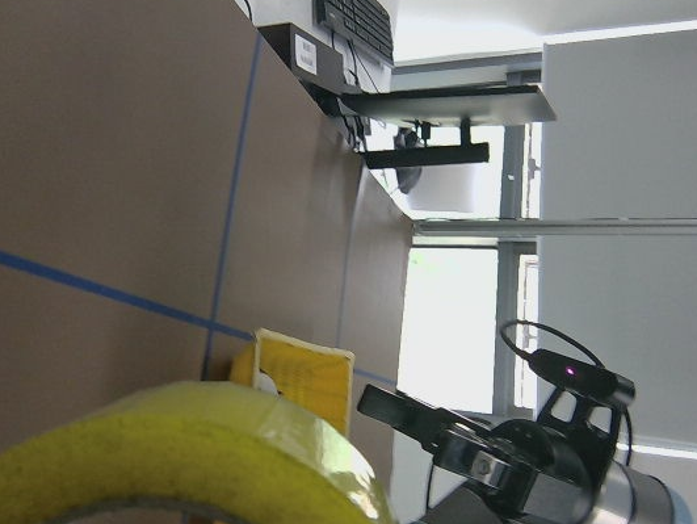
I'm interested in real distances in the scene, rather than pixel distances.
Input: Please give distance of the spot at (57, 205) from the spot at (7, 416).
Output: About 18.4 centimetres
Input: Depth comparison between the spot at (261, 486) and the spot at (71, 248): which is farther?
Output: The spot at (71, 248)
Input: Can you see whether the spot at (7, 416) or the spot at (297, 176) is farther from the camera?
Output: The spot at (297, 176)
